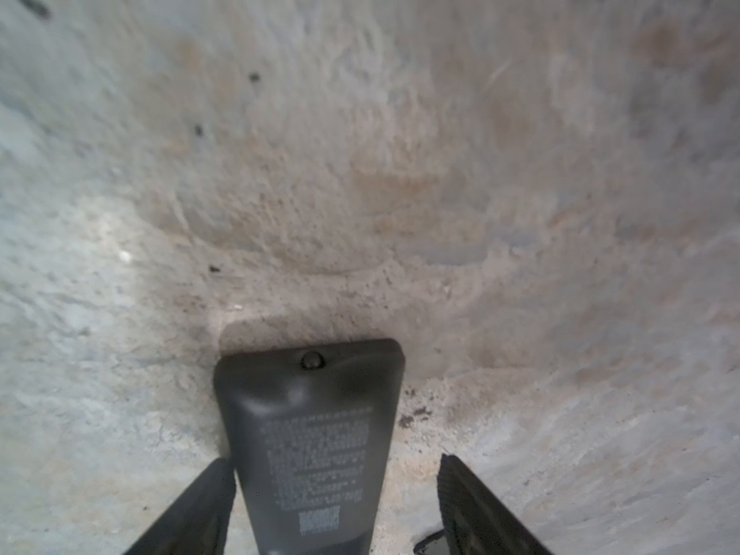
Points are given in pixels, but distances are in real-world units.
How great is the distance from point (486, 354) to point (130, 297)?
0.092 metres

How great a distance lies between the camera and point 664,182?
0.259 feet

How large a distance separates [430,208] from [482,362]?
0.171 ft

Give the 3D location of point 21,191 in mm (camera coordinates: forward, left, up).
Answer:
(45, 56, 13)

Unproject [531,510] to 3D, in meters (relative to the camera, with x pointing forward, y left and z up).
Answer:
(0.169, -0.085, -0.116)

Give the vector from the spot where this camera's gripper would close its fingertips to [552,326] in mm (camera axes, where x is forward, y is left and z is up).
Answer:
(5, -63, 42)

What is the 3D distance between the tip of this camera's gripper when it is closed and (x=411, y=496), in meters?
0.058

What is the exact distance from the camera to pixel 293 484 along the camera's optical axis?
84mm

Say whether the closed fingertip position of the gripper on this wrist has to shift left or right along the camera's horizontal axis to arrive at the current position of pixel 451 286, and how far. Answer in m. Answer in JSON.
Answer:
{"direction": "right", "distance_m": 0.030}

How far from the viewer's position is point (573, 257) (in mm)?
84

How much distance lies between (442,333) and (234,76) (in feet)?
0.230

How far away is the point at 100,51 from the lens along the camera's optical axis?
0.041 meters

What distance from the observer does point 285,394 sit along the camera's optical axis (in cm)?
6.9

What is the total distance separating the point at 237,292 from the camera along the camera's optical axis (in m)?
0.063

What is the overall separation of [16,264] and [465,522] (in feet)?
0.360

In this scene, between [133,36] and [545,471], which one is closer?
[133,36]

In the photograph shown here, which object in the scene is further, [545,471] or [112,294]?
[545,471]

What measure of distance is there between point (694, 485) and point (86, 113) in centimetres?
32.3

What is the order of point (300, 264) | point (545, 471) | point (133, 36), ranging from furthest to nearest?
1. point (545, 471)
2. point (300, 264)
3. point (133, 36)

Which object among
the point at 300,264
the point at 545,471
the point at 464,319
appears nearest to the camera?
the point at 300,264

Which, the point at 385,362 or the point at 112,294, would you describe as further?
the point at 385,362

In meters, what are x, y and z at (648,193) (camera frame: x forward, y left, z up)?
(0.079, -0.063, 0.018)

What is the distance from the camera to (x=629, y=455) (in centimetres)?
15.9

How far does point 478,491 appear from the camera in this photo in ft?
0.258

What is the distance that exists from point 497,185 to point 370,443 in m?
0.069

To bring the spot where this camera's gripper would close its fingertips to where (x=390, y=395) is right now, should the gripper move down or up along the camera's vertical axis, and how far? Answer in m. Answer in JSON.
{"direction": "up", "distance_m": 0.027}

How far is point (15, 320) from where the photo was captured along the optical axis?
0.053 meters
